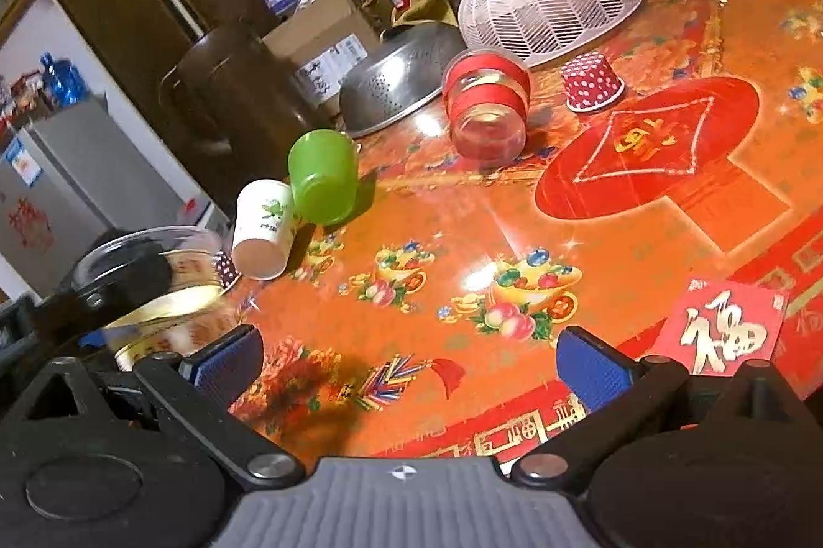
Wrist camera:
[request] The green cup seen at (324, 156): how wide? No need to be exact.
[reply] 6 cm
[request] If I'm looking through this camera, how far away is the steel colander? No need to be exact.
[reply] 57 cm
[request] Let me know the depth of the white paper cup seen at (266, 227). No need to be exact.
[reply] 39 cm
